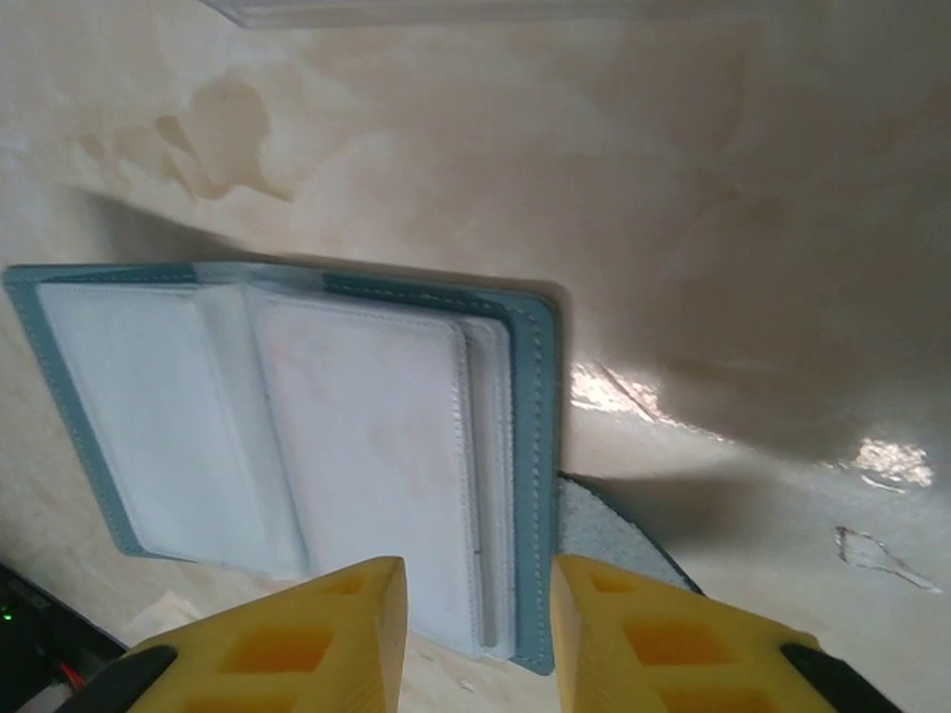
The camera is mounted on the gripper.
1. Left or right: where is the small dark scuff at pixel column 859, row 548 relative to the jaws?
Right.
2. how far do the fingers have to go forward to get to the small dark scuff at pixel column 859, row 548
Approximately 0.009 metres.
